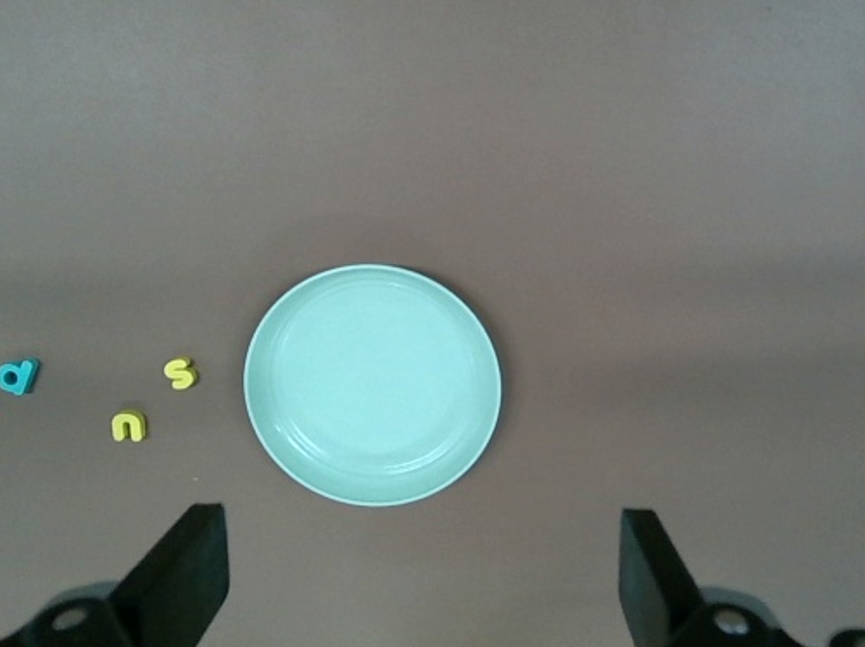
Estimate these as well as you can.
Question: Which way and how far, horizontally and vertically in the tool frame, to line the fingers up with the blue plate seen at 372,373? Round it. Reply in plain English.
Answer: Shift 7 cm left and 6 cm down.

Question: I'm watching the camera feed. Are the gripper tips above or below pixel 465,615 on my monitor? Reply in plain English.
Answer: The gripper tips appear above pixel 465,615 in the image.

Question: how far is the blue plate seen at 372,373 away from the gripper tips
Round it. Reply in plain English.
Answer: About 38 cm.

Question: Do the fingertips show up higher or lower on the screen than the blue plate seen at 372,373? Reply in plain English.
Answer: In the image, the fingertips appear lower than the blue plate seen at 372,373.

